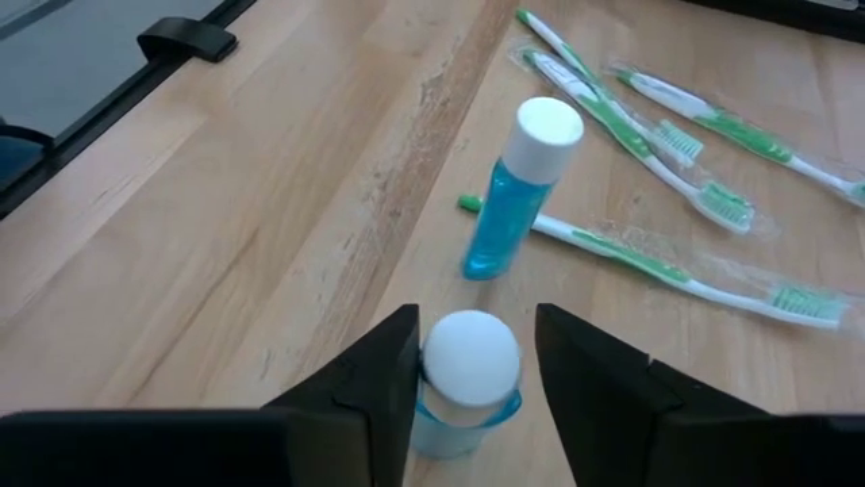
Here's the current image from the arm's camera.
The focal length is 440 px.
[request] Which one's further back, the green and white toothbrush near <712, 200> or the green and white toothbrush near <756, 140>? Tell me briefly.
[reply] The green and white toothbrush near <756, 140> lies farther out.
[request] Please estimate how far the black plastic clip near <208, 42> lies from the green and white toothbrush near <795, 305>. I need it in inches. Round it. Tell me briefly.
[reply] Approximately 14 in.
